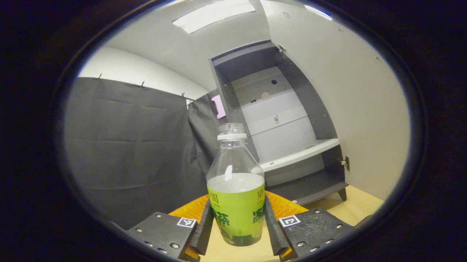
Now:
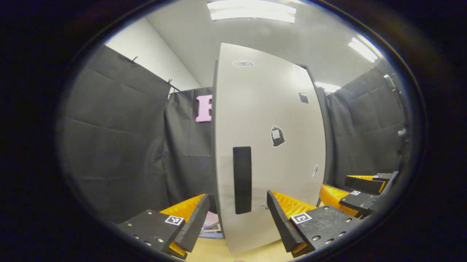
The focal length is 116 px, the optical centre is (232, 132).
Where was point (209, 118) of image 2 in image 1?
[225, 113]
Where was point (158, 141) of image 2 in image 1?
[189, 144]
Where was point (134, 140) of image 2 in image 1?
[167, 146]
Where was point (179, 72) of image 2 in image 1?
[186, 85]
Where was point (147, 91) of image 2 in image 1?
[166, 106]
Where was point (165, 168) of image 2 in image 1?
[202, 166]
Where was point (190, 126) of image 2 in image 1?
[214, 123]
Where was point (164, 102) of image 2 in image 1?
[185, 112]
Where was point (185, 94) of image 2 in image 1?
[200, 100]
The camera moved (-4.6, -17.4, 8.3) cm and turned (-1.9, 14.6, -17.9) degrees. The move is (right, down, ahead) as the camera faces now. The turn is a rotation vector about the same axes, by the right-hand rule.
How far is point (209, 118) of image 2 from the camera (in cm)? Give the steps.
Match in image 1: (225, 113)
Lens distortion: small
Corrected for the turn = (225, 113) rotated by (1.9, -14.6, 17.9) degrees = (202, 102)
Parallax in y = 102 − 118 = -16 px
Pixels from centre = 102 − 132 = -30 px
Depth = (focal length × move down − pixels from centre × move ahead) ÷ parallax = (116 × (-17.4) − (-30) × 8.3) ÷ (-16) = (-2018.4 − (-249)) ÷ (-16) = -1769.4 ÷ (-16) = 110.6 cm
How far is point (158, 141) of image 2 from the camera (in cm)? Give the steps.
Match in image 1: (189, 144)
Lens distortion: too large to triangulate
Depth ≈ 93.3 cm
